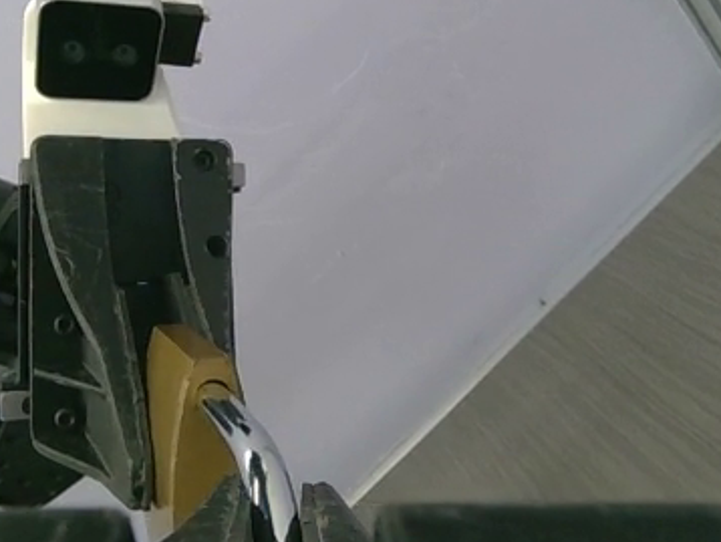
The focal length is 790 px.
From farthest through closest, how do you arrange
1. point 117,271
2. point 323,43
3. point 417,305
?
point 417,305 → point 323,43 → point 117,271

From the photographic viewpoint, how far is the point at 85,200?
8.33 inches

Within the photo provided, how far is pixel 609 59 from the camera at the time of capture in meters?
0.760

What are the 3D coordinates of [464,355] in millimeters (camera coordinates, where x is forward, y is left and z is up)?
(790, -99, -81)

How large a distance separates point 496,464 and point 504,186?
0.928 feet

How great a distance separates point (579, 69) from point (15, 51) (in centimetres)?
50.8

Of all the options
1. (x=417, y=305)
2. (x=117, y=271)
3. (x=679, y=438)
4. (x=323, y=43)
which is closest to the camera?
(x=117, y=271)

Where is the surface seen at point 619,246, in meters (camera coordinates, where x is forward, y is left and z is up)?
(0.634, -0.201, 0.020)

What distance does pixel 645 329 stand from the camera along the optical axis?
0.589 meters

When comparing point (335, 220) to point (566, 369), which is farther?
point (335, 220)

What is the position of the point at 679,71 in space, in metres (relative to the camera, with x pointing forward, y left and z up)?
(0.789, -0.315, 0.198)

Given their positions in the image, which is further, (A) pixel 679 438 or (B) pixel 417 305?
(B) pixel 417 305

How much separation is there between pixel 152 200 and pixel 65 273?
0.108 feet

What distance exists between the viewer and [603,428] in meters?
0.575

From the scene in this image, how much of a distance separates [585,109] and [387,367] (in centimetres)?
32.0

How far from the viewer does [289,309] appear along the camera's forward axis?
0.750 m

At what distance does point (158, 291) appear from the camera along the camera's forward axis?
21.3cm

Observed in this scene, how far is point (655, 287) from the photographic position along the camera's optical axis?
0.599 meters

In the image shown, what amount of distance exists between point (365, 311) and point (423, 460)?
0.174 metres

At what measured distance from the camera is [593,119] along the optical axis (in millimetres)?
781

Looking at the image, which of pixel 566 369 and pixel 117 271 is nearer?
pixel 117 271

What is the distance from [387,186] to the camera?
0.737 m

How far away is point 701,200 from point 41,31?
20.40 inches
